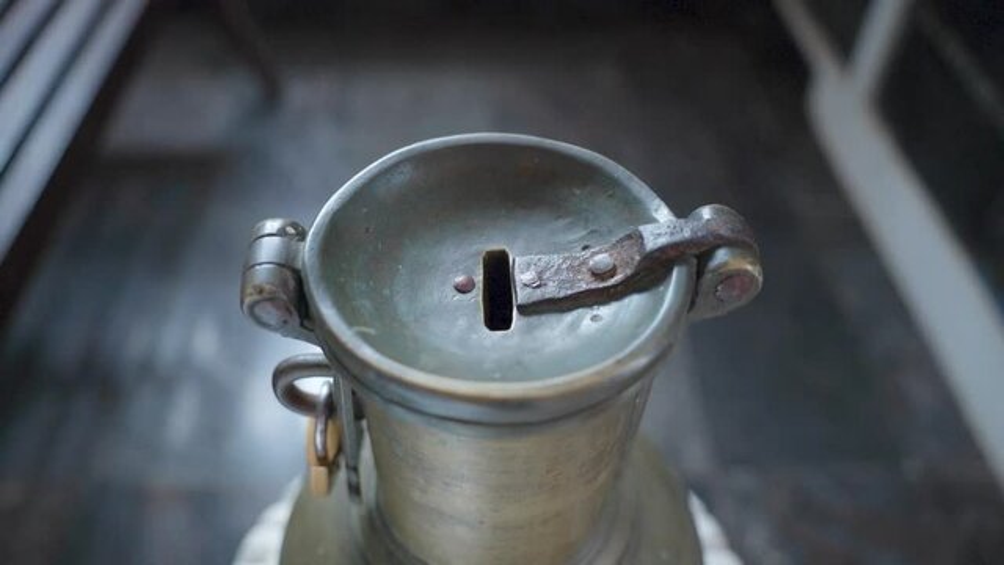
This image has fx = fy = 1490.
<question>Estimate depth: the surface at <563, 184>. Round it.</question>
<answer>0.55m.</answer>
<question>I'd like the distance from the camera to the metal hinge barrel at pixel <276, 280>. Round it.</question>
<answer>0.50m.</answer>
<question>Compute the norm of the vector from the rectangular slot opening at pixel <498, 291> to the metal bracket at pixel <648, 267>. Round it.</question>
<answer>0.06m.</answer>
